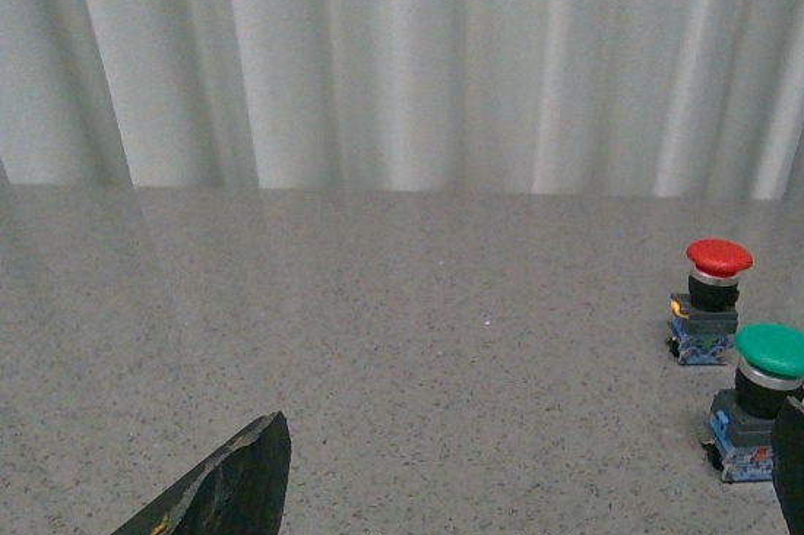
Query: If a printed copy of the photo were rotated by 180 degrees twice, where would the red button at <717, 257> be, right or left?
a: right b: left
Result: a
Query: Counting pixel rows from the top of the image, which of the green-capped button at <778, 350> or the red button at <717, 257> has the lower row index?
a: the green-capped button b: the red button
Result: b
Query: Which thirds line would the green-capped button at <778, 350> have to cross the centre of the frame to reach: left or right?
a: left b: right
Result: a
